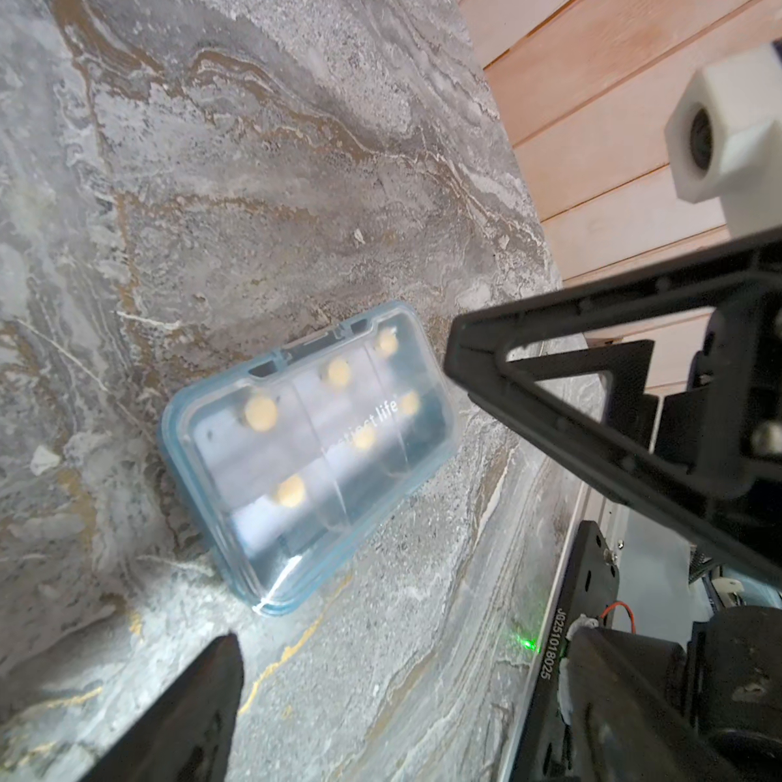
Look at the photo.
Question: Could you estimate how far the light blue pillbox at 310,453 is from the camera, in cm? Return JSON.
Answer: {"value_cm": 15.7}

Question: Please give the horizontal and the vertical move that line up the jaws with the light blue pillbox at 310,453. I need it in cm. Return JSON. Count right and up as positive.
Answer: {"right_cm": -3.4, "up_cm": 0.1}

